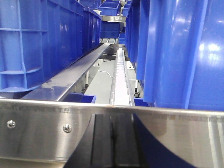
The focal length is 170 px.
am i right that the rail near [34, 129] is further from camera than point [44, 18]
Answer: No
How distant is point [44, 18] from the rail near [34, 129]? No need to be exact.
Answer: Straight line: 17 centimeters.
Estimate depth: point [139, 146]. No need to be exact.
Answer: The depth is 8 centimeters.
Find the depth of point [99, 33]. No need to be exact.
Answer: The camera is 98 centimeters from point [99, 33].
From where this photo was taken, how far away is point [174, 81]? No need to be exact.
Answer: That's 20 centimeters.
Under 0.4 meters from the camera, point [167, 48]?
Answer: Yes
